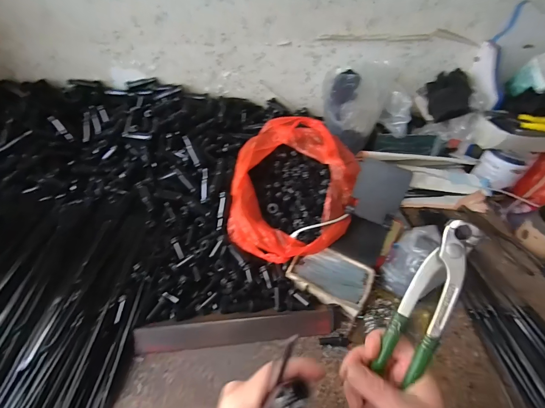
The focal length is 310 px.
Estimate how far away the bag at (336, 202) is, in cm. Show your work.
Opposite edges: (284, 116), (284, 263)
True size ≈ 26.3 cm
Apparent size = 263 − 116 = 147 px
Depth = focal length × true size / apparent size = 310 × 26.3 / 147 = 55.5 cm
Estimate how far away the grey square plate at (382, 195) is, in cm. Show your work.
Opposite edges: (389, 163), (373, 222)
True size ≈ 10.1 cm
Apparent size = √((389 − 373)² + (222 − 163)²) = 61 px
Depth = focal length × true size / apparent size = 310 × 10.1 / 61 = 51.3 cm
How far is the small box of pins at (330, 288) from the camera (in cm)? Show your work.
Opposite edges: (293, 258), (367, 299)
True size ≈ 13.9 cm
Apparent size = √((367 − 293)² + (299 − 258)²) = 85 px
Depth = focal length × true size / apparent size = 310 × 13.9 / 85 = 50.7 cm
